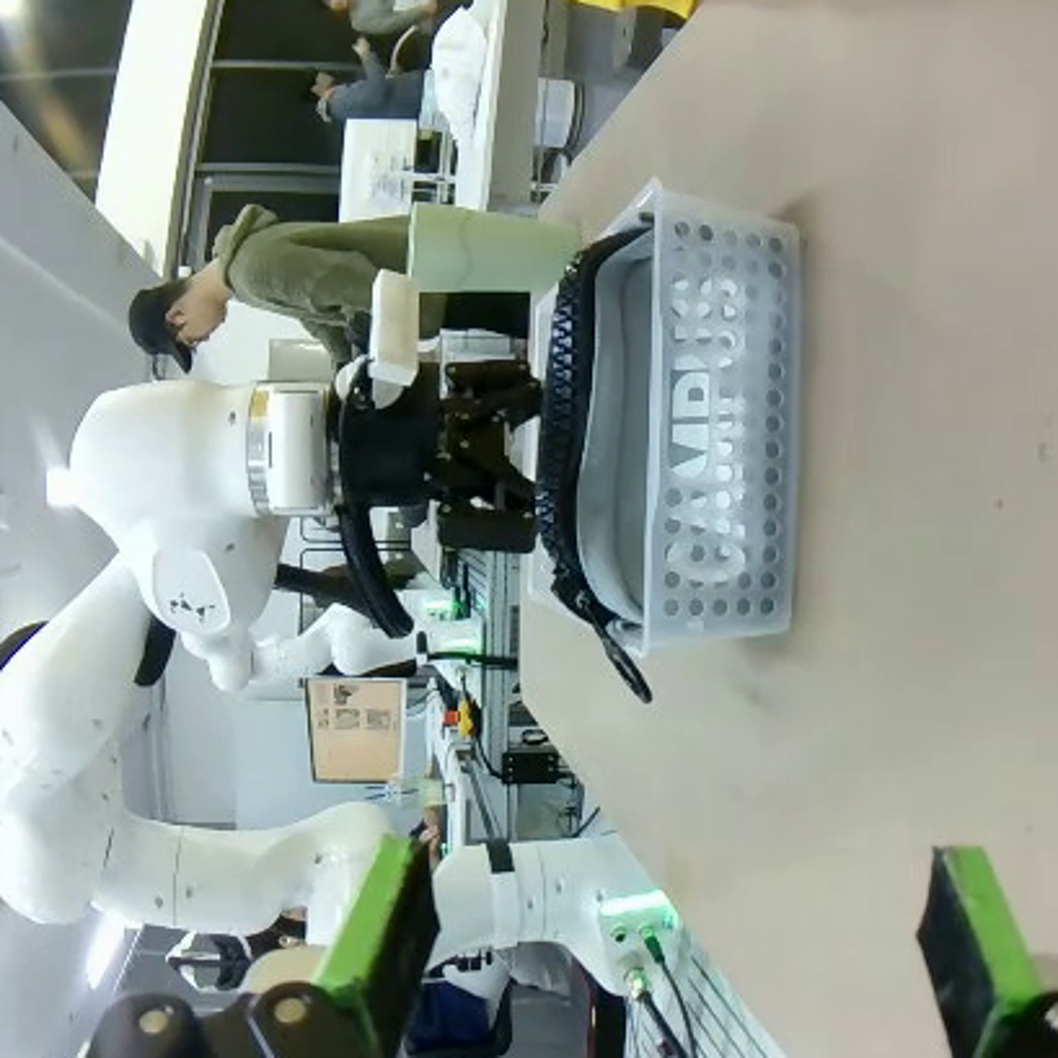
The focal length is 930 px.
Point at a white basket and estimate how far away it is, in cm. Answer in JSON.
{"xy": [686, 544], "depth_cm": 42.3}
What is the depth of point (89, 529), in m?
3.810
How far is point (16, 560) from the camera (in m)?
3.016
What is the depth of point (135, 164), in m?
4.133
